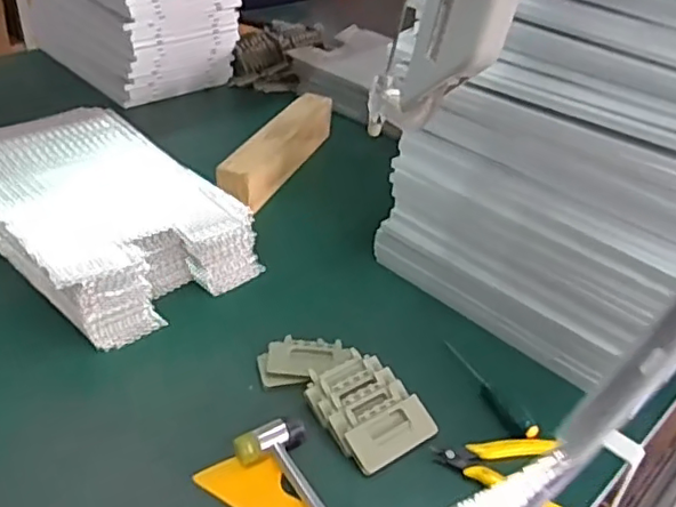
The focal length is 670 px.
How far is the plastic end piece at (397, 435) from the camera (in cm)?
60.7
